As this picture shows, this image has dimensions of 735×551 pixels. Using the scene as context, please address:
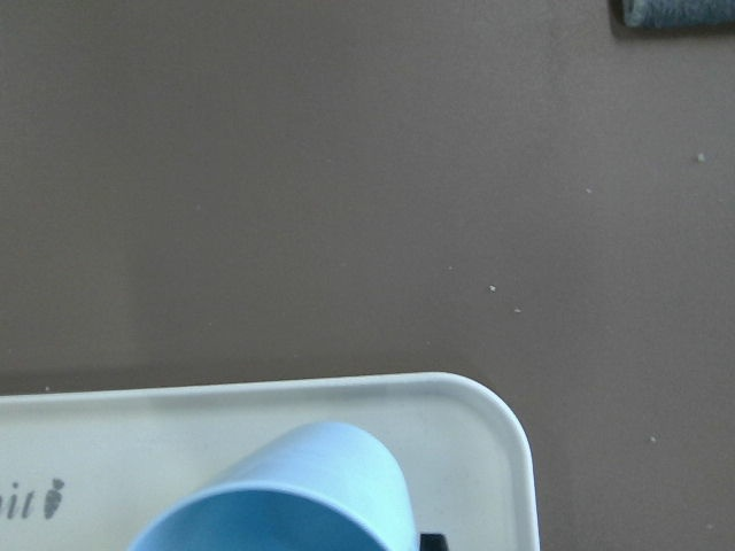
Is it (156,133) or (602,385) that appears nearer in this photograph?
(602,385)

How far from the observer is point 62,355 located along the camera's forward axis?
22.8 cm

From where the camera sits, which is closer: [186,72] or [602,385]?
[602,385]

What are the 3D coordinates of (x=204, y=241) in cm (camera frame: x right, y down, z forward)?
(-7.0, -1.4, 22.6)

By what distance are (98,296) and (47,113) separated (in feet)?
0.285

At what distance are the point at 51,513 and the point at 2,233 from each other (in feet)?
0.404

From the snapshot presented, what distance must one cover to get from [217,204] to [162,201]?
2.5cm

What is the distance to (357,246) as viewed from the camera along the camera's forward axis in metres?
0.220

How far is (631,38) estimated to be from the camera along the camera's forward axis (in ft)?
0.704

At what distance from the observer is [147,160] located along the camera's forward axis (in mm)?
231

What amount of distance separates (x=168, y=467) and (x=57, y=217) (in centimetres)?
11.9

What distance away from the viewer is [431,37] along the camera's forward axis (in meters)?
0.223

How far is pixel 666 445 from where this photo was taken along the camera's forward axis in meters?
0.203

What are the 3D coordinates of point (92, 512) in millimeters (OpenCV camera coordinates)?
(-115, 100, 220)

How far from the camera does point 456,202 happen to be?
0.712 feet

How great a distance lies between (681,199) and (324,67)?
155mm

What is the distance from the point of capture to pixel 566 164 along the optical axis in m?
0.214

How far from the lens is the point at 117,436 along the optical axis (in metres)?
0.222

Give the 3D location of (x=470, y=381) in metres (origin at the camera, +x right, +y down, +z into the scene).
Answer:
(0.039, 0.041, 0.202)

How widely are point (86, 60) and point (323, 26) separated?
0.108m
